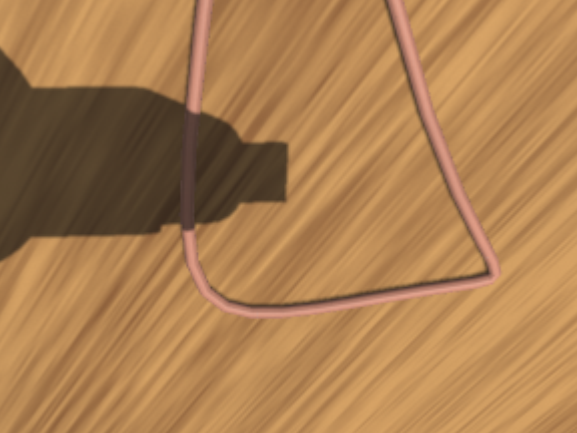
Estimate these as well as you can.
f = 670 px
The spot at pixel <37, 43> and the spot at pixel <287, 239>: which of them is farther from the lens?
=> the spot at pixel <287, 239>
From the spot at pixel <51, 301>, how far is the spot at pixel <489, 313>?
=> 13 centimeters
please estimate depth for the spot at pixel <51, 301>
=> 19 centimeters
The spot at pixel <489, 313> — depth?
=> 21 centimeters
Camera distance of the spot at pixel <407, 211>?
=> 19 centimeters
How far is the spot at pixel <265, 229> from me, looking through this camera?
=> 19 centimeters
